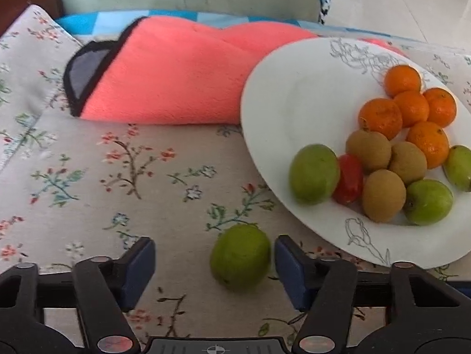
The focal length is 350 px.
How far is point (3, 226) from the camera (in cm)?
18.8
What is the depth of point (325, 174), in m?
0.17
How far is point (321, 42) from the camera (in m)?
0.27
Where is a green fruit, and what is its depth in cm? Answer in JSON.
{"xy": [240, 262], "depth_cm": 15.7}
